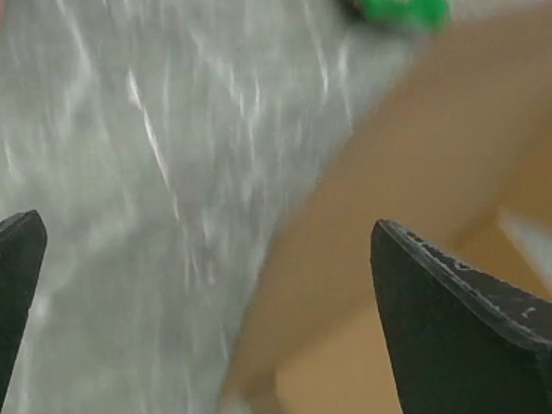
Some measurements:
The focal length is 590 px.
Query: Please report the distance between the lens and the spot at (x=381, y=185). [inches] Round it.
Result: Approximately 12 inches.
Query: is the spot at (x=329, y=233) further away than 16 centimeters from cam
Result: Yes.
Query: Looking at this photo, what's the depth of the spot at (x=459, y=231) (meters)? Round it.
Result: Approximately 0.47 meters.
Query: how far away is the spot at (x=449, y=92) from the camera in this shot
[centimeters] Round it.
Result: Approximately 27 centimeters.
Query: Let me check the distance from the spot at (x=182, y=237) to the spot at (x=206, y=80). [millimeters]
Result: Approximately 152 millimeters.
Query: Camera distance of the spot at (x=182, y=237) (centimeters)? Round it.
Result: Approximately 44 centimeters.
